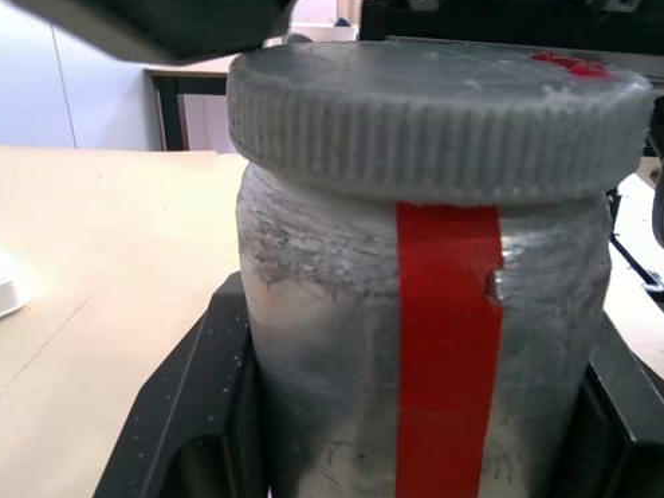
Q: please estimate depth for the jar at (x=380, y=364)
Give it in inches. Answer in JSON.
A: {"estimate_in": 2.2}
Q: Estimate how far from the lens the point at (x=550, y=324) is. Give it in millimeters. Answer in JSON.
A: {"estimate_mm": 56}
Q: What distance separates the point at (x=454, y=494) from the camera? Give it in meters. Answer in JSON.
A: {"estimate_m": 0.061}
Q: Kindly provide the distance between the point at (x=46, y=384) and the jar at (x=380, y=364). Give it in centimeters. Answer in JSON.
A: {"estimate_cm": 29.6}
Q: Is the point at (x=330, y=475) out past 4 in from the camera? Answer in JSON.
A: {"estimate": false}
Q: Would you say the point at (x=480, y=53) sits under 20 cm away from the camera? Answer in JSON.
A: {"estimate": true}
